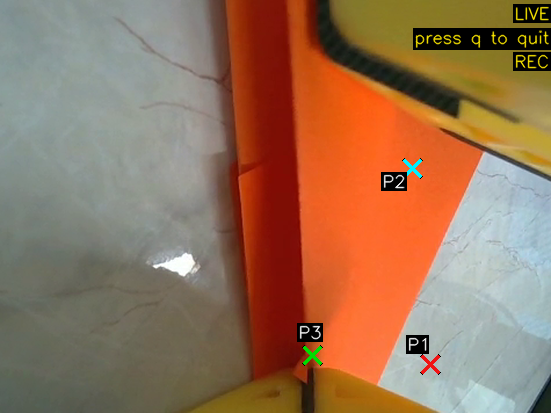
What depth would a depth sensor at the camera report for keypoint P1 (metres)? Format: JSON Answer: {"value_m": 0.147}
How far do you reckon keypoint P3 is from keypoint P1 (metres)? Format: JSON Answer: {"value_m": 0.076}
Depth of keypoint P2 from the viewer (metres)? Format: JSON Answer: {"value_m": 0.106}
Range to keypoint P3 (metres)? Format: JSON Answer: {"value_m": 0.089}
